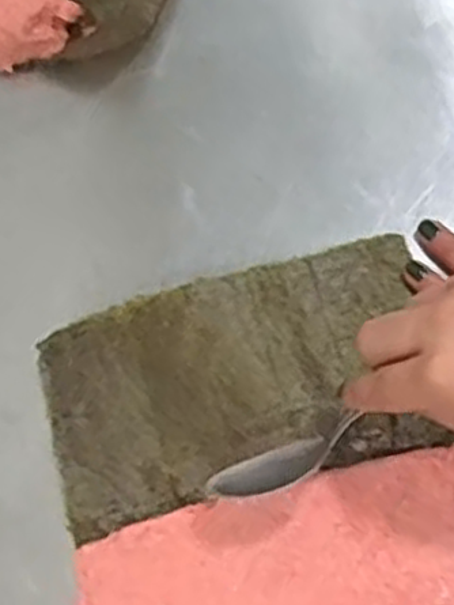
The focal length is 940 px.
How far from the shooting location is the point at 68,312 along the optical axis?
50.4 centimetres

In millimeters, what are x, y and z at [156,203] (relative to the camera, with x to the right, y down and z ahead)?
(-37, -54, 518)

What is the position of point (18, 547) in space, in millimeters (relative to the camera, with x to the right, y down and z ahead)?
(-97, 115, 466)

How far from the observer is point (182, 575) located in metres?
0.446

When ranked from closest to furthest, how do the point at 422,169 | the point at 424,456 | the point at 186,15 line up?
the point at 424,456, the point at 422,169, the point at 186,15

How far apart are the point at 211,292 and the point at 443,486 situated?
149 millimetres

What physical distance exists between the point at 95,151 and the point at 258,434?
18.3 centimetres

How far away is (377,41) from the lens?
0.539m

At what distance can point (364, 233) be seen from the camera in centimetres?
49.7

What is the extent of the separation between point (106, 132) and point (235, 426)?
183mm

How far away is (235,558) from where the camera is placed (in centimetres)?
44.4

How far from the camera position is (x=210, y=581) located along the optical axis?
0.443 meters

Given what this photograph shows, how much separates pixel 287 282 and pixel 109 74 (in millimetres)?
167

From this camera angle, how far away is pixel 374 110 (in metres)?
0.525

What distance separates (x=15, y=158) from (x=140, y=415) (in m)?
0.163

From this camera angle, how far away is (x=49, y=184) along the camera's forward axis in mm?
524

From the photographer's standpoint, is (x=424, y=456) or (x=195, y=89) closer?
(x=424, y=456)

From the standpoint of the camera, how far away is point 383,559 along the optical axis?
434 millimetres

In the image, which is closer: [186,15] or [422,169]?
[422,169]

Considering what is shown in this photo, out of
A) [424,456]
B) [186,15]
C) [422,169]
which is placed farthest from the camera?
[186,15]

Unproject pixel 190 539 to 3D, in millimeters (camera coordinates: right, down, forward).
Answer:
(-16, 110, 449)

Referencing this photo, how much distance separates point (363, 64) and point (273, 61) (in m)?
0.053
